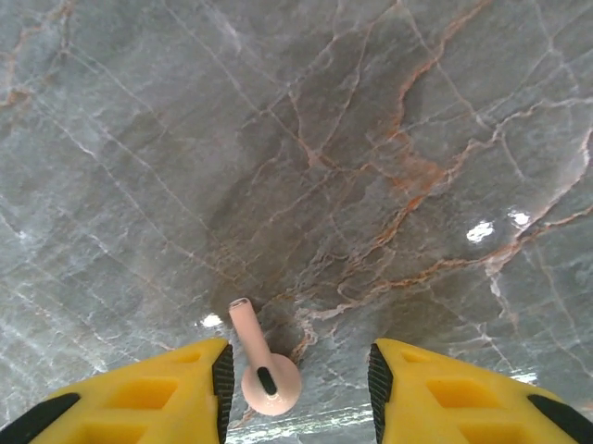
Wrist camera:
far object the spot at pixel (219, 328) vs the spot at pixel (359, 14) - the spot at pixel (219, 328)
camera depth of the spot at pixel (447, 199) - 8 cm
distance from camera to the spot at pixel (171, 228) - 9 cm
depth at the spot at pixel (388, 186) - 8 cm
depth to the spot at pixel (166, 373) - 7 cm
